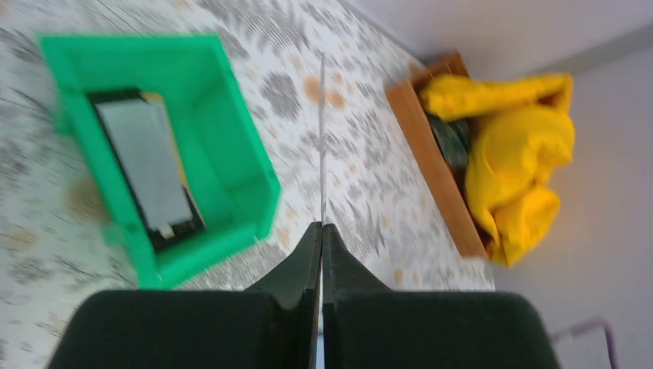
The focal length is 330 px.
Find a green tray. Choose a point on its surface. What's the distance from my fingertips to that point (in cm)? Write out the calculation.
Where the fingertips would meet: at (323, 229), depth: about 14.9 cm
Green tray: at (175, 65), depth: about 26.7 cm
Forward = object depth - fingertip depth = 26.7 - 14.9 = 11.8 cm
Right of the fingertips: about -12.2 cm
Down from the fingertips: about -11.8 cm
Total distance = sqrt(forward^2 + right^2 + down^2) = sqrt(11.8^2 + (-12.2)^2 + (-11.8)^2) = 20.7 cm
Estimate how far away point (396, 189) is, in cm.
52.7
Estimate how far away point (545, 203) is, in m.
0.598
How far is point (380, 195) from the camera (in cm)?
49.8
